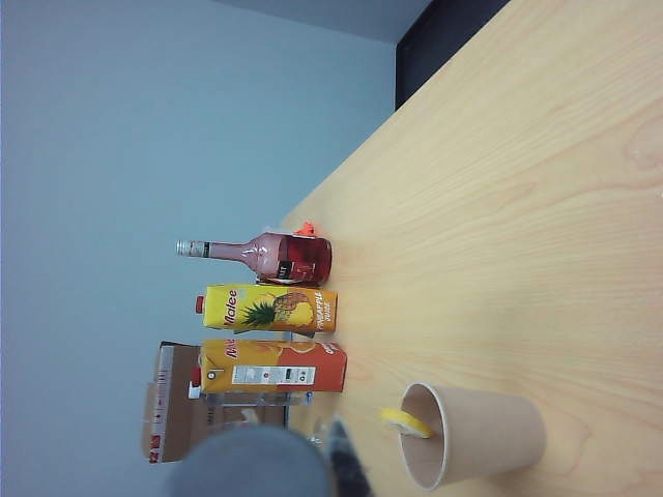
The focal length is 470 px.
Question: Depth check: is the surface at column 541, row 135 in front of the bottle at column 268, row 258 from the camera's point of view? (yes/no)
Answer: Yes

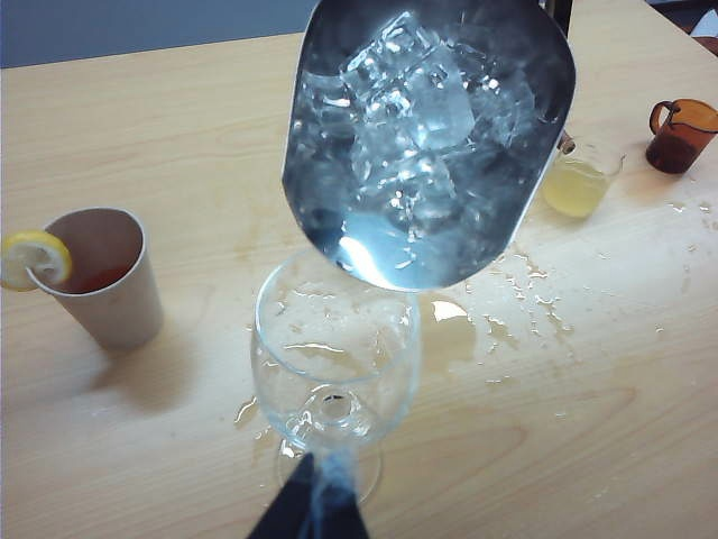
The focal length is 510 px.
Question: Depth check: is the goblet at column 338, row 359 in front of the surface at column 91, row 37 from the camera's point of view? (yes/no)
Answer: Yes

